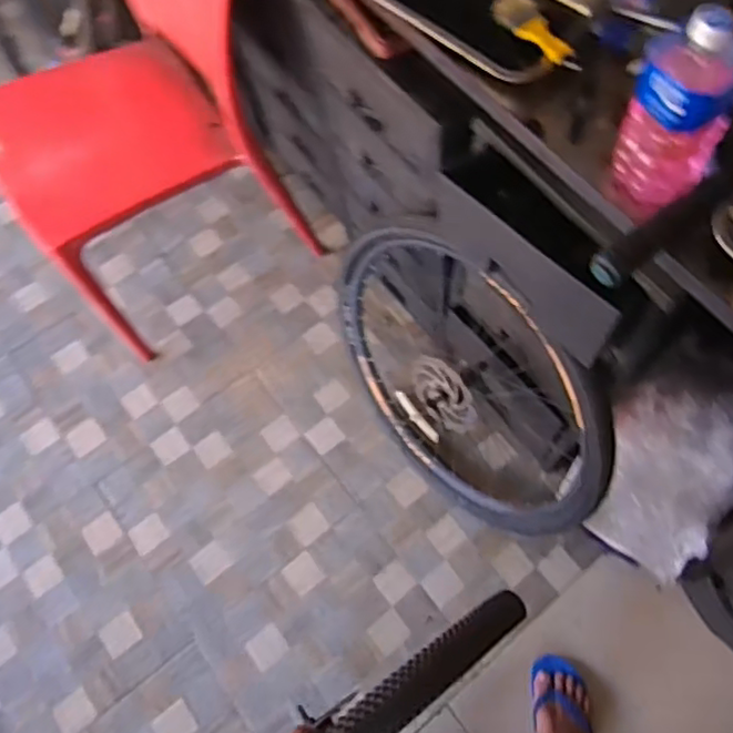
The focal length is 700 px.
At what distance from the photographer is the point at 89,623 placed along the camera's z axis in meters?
1.47

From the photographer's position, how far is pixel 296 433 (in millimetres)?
1570

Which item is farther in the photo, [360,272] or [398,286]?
[398,286]

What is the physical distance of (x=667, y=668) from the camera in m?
1.32

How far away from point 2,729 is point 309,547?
2.035 ft

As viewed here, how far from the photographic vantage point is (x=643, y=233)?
648 millimetres

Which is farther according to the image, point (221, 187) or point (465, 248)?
point (221, 187)

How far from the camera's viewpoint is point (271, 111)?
5.427 ft

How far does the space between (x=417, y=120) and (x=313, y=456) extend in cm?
81.1

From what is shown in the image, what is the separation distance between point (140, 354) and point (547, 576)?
40.50 inches

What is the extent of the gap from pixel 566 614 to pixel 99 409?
1090 millimetres

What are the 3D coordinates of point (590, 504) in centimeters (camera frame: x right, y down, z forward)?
(36.6, 22.3, 111.8)

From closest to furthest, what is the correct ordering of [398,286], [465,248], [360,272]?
[465,248]
[360,272]
[398,286]

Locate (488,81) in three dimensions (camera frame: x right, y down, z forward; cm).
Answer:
(14.7, -34.2, 81.0)

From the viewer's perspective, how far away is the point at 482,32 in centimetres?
90.0

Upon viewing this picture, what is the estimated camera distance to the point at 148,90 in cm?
147.0

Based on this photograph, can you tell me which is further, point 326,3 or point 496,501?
point 496,501

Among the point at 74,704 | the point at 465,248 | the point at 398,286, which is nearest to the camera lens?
the point at 465,248

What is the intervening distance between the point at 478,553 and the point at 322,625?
1.109 ft

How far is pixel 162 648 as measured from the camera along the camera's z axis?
1.44 m

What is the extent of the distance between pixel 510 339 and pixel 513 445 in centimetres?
35.7

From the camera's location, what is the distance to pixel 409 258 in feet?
4.51

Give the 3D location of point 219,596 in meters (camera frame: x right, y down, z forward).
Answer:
(-0.284, 0.451, 1.465)
